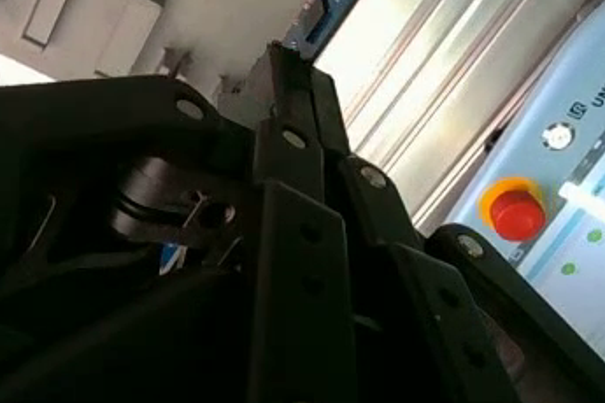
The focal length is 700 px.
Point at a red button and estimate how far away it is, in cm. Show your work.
Location: (518, 218)
Endpoints: (490, 216), (544, 216)
Span in the image = 544 - 490 = 54 px
True span ≈ 2.9 cm
Distance from the camera = focal length · true span / span in the image = 700 · 2.9 / 54 = 37.6 cm
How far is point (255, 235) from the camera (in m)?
0.092
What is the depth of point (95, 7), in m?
0.382
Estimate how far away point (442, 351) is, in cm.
8.3
